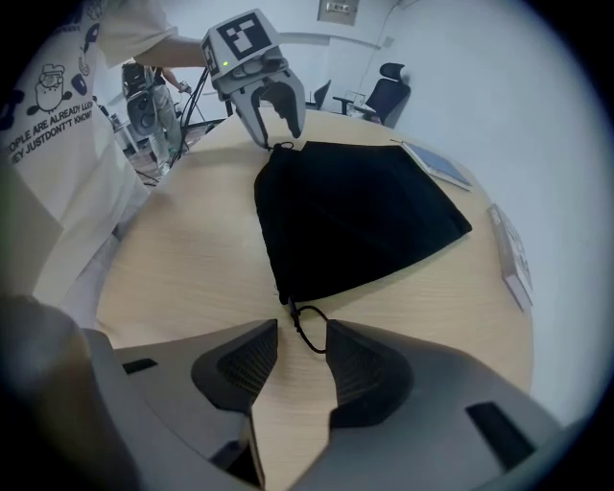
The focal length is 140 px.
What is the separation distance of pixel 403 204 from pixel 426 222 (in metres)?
0.04

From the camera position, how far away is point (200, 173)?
199mm

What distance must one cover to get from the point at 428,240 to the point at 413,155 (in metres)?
0.29

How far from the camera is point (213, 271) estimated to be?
132 millimetres

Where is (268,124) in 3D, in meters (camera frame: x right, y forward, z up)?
(-0.098, 0.310, 0.332)

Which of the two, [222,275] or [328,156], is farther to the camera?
[328,156]

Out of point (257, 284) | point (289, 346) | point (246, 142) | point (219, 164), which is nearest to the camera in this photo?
point (289, 346)

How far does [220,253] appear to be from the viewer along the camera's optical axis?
0.14m

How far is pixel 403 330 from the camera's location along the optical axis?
0.381 ft

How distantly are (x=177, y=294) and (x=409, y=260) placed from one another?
0.856ft

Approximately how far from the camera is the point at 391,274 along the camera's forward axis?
14.2 cm

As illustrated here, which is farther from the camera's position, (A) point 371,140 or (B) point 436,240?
(A) point 371,140

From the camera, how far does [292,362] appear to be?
4.02 inches

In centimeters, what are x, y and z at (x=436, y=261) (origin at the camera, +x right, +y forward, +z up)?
(17.8, 15.4, -1.8)

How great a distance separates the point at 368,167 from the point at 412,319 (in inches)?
9.39

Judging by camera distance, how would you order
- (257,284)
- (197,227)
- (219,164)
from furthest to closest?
(219,164) → (197,227) → (257,284)

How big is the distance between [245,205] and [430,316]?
0.26m

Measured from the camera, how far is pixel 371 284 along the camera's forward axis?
0.447ft

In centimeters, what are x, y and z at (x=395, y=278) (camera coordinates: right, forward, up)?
(9.9, 14.0, -3.3)

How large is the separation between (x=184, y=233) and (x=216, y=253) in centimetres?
5.9

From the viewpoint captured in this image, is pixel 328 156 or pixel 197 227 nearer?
pixel 197 227

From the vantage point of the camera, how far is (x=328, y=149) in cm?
24.0

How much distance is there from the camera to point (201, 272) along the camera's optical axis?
0.13 meters
